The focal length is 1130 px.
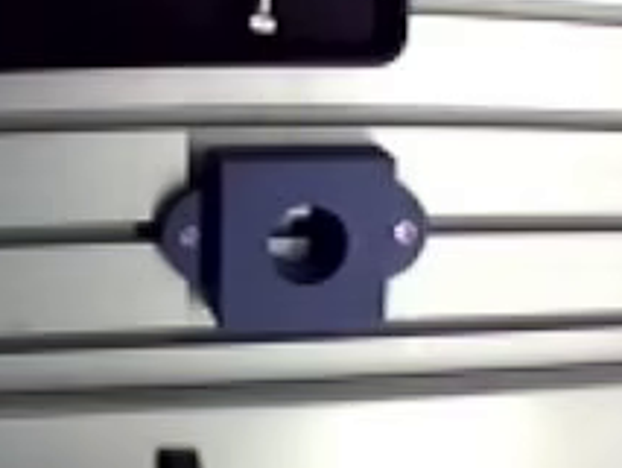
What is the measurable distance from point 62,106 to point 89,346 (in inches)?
4.33

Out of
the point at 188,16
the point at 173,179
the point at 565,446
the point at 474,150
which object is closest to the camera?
the point at 188,16

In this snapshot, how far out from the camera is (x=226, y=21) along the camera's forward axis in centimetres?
44.9

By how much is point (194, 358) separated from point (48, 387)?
6.7 centimetres

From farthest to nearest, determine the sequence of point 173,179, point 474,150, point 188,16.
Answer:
1. point 474,150
2. point 173,179
3. point 188,16

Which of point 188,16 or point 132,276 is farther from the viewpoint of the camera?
point 132,276

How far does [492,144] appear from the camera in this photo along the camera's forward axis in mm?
507

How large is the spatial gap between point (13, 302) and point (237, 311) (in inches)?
3.85

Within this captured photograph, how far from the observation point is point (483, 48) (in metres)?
0.49

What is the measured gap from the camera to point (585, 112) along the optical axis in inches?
20.40

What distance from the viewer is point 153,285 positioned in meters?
0.49

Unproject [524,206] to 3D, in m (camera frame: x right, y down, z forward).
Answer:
(0.100, -0.014, 0.519)

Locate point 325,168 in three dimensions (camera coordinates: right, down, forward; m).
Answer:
(0.006, -0.027, 0.464)

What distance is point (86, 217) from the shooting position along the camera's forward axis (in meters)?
0.47

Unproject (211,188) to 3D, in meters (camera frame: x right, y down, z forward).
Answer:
(-0.041, -0.018, 0.461)

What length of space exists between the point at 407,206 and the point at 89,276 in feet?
0.47

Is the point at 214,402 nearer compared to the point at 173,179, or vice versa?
the point at 173,179

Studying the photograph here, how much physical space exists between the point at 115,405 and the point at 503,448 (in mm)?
197

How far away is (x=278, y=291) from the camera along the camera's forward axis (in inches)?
18.67

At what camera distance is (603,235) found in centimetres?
53.5

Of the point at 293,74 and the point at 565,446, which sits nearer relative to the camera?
the point at 293,74

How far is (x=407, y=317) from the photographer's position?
523 millimetres

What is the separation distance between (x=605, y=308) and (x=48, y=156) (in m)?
0.28
